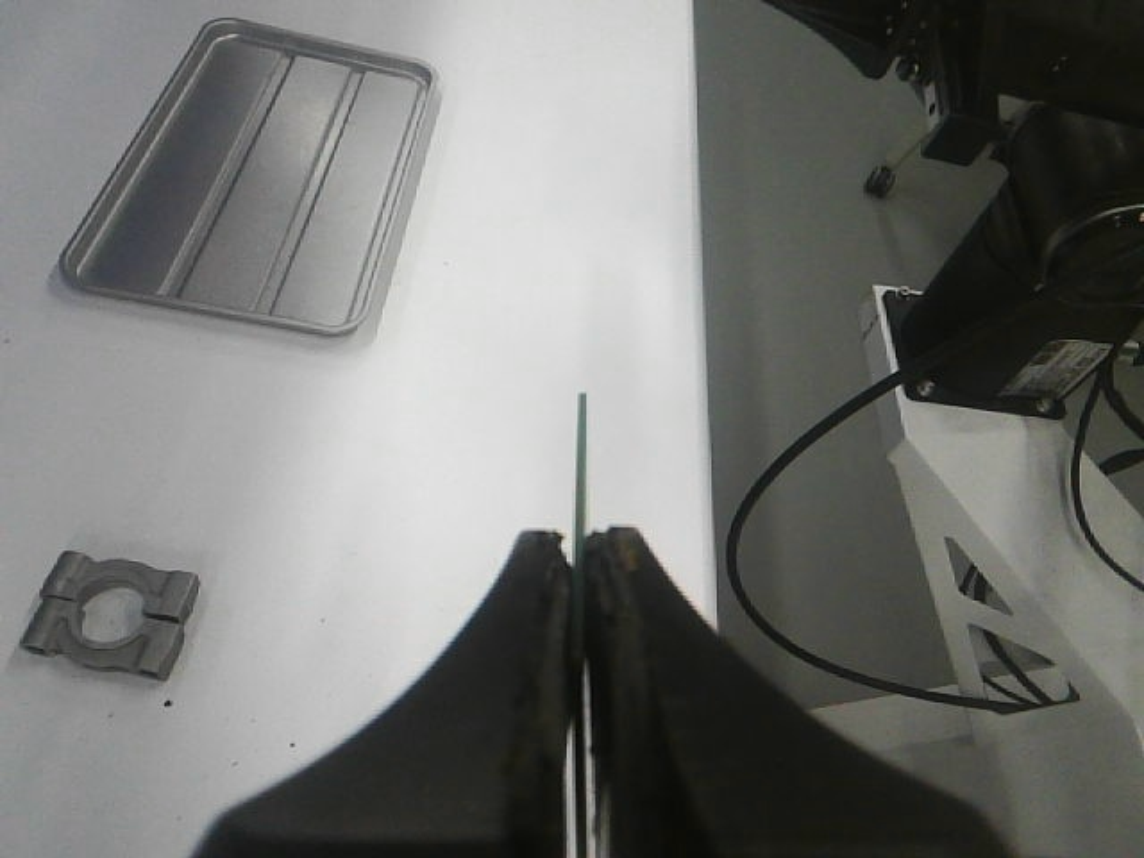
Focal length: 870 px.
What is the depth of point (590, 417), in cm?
44.3
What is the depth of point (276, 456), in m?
0.40
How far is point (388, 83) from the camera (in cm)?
57.1
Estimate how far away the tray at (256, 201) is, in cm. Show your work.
True span ≈ 15.1 cm
Edges: (130, 147), (406, 212)
Apparent span = √((406 − 130)² + (212 − 147)²) = 284 px
Depth = focal length × true span / apparent span = 870 × 15.1 / 284 = 46.3 cm
